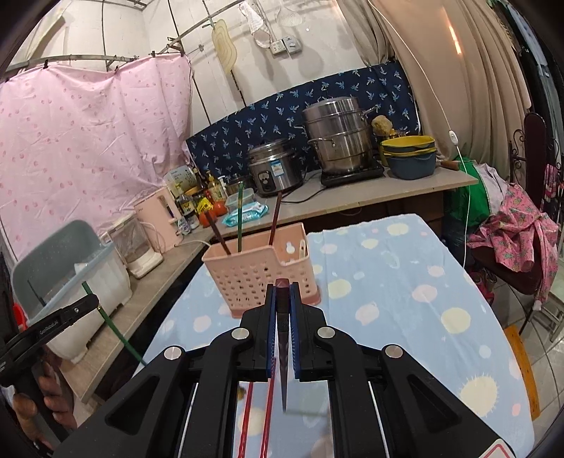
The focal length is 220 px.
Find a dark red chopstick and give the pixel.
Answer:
(282,285)

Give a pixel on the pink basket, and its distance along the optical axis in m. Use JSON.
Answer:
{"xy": [261, 278], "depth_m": 0.376}

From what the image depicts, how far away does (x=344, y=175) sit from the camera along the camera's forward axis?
0.88 meters

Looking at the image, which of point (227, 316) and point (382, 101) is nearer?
point (227, 316)

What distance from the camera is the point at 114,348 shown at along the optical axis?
35.2cm

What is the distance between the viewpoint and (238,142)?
1.26 meters

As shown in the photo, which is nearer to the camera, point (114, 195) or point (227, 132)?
point (114, 195)

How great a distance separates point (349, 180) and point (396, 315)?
0.69 meters

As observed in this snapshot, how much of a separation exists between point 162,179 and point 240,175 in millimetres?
499

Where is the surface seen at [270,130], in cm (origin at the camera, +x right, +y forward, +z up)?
(-7.5, 118.6, 62.9)

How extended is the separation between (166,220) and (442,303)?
37.37 inches

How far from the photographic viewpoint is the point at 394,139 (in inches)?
31.99

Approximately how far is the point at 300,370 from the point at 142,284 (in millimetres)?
748

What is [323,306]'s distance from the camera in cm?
38.7

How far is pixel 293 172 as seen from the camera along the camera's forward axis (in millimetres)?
1063

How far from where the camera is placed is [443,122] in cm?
79.8

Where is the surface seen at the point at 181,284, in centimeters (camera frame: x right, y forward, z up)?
(-33.6, 65.2, -15.7)

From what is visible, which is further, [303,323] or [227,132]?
[227,132]

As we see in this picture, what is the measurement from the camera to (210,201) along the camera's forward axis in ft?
4.16
